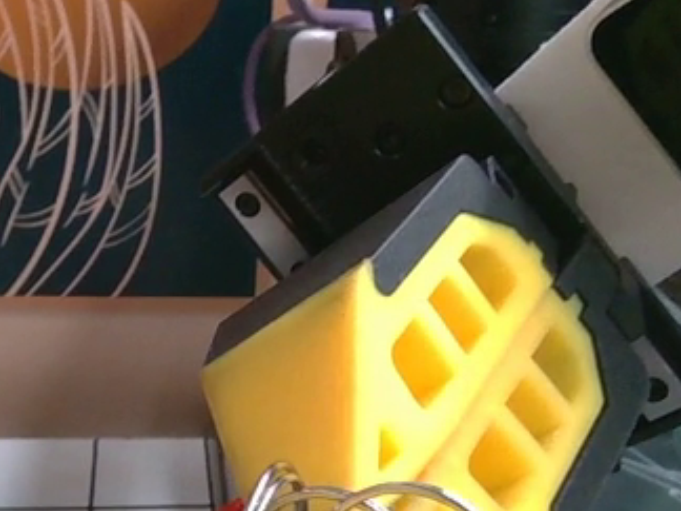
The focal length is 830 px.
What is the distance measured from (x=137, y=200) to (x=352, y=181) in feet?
1.906

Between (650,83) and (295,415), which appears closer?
(295,415)

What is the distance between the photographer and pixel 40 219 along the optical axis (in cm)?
71.1

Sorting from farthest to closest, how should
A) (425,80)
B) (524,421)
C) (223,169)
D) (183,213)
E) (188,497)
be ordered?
1. (183,213)
2. (188,497)
3. (223,169)
4. (425,80)
5. (524,421)

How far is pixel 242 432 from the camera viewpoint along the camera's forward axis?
4.71 inches

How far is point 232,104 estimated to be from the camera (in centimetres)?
70.2

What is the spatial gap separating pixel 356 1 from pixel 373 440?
0.630 m

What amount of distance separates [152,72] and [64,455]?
1.124 ft

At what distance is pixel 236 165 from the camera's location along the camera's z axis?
181 millimetres

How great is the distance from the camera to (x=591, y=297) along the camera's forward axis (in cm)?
15.1

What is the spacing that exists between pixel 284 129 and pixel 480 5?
3.06 inches

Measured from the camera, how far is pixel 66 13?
0.642 m

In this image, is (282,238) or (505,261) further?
(282,238)

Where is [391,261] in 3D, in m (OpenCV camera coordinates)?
(0.007, 0.001, 0.122)

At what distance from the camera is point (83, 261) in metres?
0.734

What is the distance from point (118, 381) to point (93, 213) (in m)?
0.174

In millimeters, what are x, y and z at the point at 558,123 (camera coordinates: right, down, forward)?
(40, -25, 163)

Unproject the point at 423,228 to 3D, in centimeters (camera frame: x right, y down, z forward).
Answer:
(1.2, -0.4, 13.0)

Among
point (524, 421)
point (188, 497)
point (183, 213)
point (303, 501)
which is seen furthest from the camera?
point (183, 213)

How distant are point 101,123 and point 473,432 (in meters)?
0.620

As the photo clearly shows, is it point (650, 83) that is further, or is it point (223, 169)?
point (223, 169)

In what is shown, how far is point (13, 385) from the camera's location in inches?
30.09

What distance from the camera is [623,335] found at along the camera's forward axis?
0.154 meters
